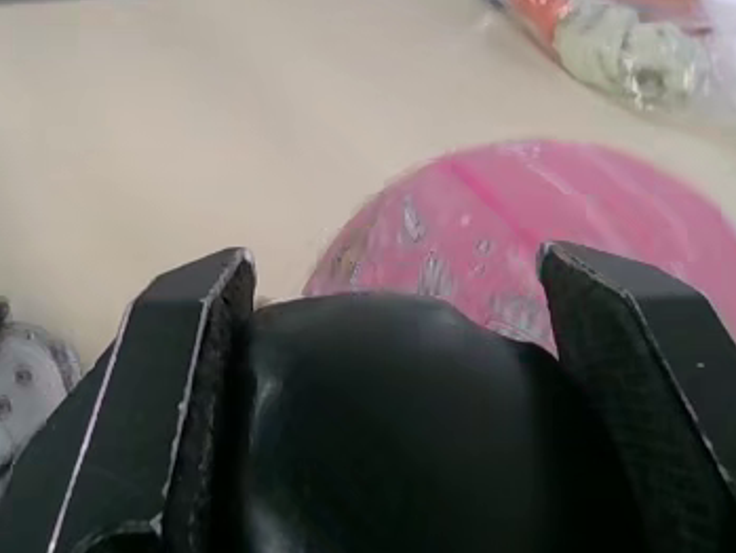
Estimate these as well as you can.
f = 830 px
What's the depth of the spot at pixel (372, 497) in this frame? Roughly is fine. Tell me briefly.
Maybe 7 cm.
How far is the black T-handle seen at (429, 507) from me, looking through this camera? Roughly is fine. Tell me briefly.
Approximately 7 cm.
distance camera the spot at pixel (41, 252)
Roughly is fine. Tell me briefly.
Somewhere near 46 cm.
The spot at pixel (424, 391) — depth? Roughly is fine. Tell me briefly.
Somewhere near 8 cm.
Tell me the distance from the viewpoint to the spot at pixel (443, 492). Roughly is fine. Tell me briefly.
Somewhere near 7 cm.
